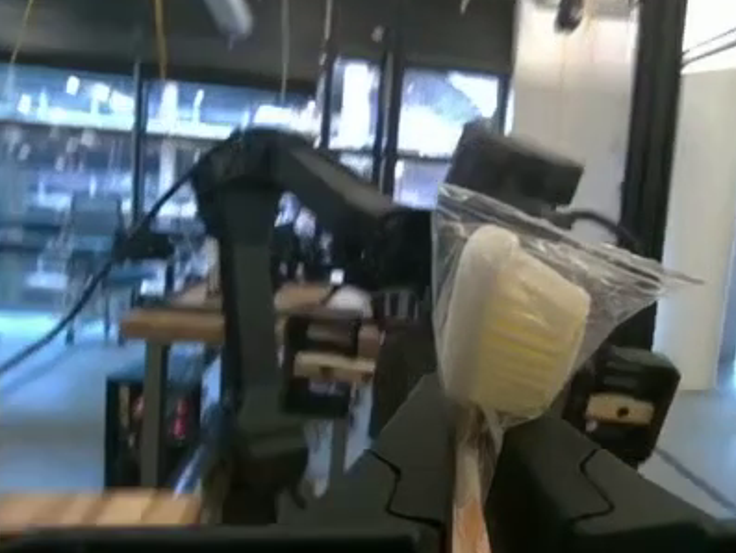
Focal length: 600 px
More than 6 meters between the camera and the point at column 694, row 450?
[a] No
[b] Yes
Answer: [a] No
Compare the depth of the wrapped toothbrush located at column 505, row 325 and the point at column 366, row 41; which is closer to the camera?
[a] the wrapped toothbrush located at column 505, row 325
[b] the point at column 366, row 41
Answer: [a] the wrapped toothbrush located at column 505, row 325
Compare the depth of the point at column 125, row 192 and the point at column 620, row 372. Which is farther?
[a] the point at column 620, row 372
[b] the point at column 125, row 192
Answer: [b] the point at column 125, row 192
